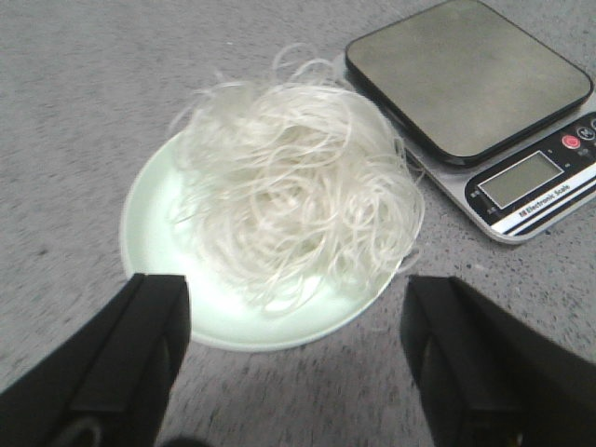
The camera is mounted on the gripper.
I want to know how far the surface at (230, 254) is from the camera. Tell me briefly.
Answer: Looks like 286 millimetres.
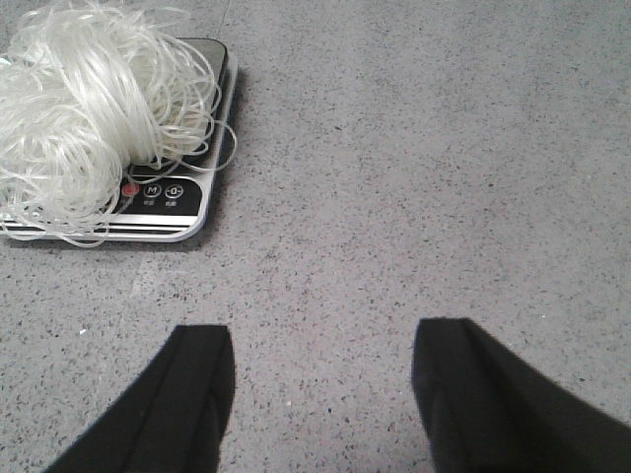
I want to know how far the surface at (552, 119) is from the camera. Tell me briefly.
Answer: Looks like 405 millimetres.
